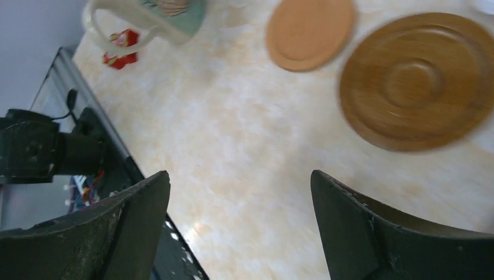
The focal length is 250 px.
Sweeping the gripper from the image's right edge toward its left edge, which object does it meet first, the cream mug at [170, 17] or the orange disc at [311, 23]? Answer: the orange disc
If an object at the centre and the cream mug were listed from right to left, would the cream mug be listed after or before the centre object? Answer: after
